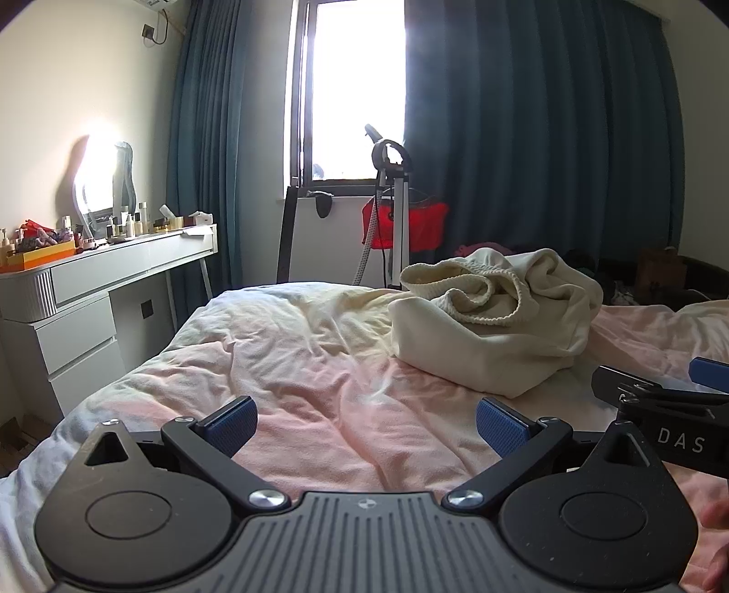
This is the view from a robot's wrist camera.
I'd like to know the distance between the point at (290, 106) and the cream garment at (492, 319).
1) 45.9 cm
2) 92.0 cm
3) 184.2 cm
3)
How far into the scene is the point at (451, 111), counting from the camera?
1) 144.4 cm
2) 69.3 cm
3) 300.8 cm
1)
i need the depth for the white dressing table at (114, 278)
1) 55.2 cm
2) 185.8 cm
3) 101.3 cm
3)
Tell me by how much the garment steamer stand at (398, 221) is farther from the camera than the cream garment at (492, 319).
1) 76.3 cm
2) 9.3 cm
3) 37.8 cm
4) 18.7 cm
1)
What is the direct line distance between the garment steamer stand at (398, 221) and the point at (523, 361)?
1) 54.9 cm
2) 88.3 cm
2)
